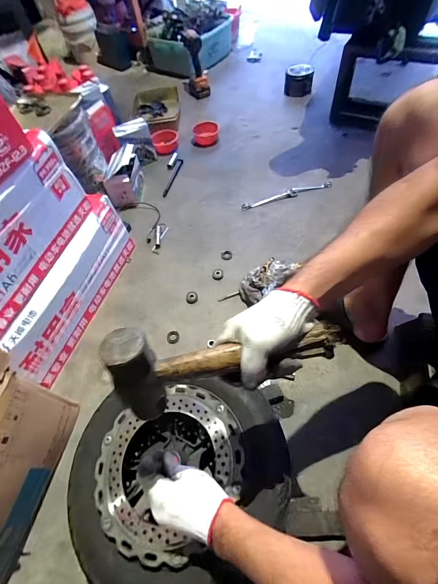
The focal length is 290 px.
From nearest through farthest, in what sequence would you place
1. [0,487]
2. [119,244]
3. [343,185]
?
[0,487] < [119,244] < [343,185]

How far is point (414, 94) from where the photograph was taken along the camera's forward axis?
0.406 metres

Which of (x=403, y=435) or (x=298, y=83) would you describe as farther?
(x=298, y=83)

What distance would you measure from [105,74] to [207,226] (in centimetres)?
179.8

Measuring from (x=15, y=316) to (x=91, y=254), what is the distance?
245mm

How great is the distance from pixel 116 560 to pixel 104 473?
121 millimetres

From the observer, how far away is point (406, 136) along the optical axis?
1.415 feet

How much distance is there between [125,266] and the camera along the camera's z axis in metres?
0.909

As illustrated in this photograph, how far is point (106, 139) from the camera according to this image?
112.9 cm

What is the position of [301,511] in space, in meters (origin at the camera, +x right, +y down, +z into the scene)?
(0.146, 0.390, 0.523)

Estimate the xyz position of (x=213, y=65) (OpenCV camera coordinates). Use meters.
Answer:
(-0.039, -1.481, 1.933)

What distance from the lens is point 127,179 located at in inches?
39.82

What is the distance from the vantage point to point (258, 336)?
1.013ft

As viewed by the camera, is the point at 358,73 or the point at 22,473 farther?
the point at 358,73

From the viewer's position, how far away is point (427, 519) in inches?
7.49

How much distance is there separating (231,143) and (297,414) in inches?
42.63

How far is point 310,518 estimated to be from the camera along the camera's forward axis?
51.5 cm

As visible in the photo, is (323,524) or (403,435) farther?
(323,524)

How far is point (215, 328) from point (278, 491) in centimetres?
39.0

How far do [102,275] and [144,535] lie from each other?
1.990ft

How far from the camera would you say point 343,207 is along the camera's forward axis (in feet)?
3.234

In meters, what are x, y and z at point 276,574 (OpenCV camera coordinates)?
(0.060, 0.294, 0.307)

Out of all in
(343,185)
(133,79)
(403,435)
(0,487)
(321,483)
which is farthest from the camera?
(133,79)
